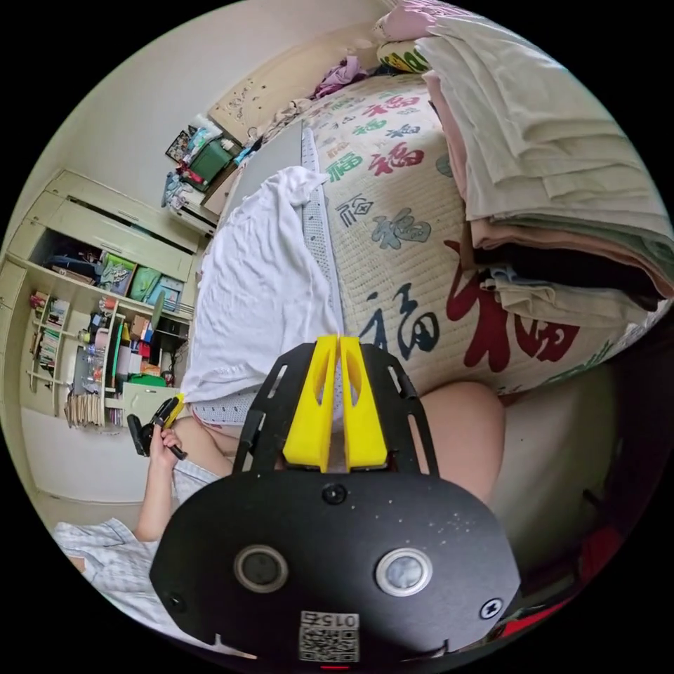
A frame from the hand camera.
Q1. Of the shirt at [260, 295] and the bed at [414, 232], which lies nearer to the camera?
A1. The bed.

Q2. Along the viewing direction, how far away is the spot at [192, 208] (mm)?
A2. 1586 millimetres.

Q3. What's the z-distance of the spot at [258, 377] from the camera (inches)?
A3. 15.2 inches.

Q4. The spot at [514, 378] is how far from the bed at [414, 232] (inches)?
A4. 11.0 inches.

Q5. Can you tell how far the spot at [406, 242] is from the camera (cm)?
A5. 30.0 centimetres.

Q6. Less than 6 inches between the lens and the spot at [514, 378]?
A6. No.

